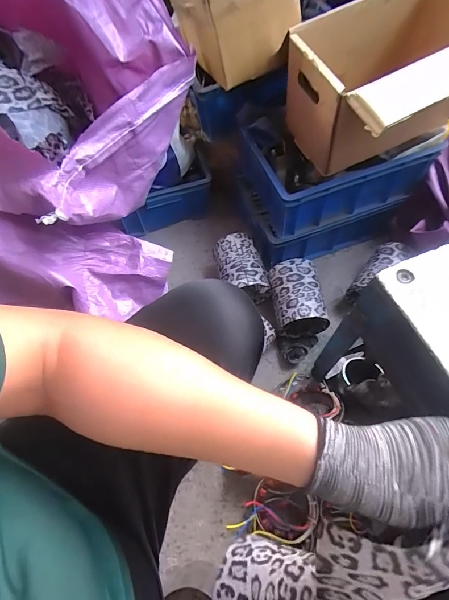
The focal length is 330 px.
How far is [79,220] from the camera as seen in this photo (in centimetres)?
49.9

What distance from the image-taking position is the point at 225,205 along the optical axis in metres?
1.01

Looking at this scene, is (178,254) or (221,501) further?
(178,254)

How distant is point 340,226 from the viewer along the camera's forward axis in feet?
2.78

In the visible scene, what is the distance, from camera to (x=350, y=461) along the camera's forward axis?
0.24 meters

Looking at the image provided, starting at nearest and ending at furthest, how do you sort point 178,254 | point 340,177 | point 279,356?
point 340,177 → point 279,356 → point 178,254

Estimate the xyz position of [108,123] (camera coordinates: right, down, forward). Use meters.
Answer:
(-0.181, -0.273, 0.511)

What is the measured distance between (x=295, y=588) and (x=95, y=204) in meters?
0.57

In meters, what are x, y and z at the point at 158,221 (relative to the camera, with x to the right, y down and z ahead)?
(-0.204, -0.244, 1.021)

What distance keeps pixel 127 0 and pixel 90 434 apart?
678mm

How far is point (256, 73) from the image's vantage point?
0.73 metres

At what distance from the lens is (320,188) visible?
0.71 meters

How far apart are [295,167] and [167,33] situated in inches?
16.64

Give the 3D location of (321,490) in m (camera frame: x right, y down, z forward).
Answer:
(0.073, 0.144, 0.249)

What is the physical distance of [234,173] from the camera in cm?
96.5

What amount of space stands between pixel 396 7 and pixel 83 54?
62.4cm

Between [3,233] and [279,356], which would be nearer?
[3,233]

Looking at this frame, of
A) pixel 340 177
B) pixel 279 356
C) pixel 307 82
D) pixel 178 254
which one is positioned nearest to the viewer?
pixel 307 82

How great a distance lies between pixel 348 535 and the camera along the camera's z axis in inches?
9.87

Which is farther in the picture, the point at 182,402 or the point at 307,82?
the point at 307,82

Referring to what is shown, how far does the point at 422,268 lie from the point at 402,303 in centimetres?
5.3

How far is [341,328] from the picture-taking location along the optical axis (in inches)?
21.90

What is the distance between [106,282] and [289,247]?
18.55 inches
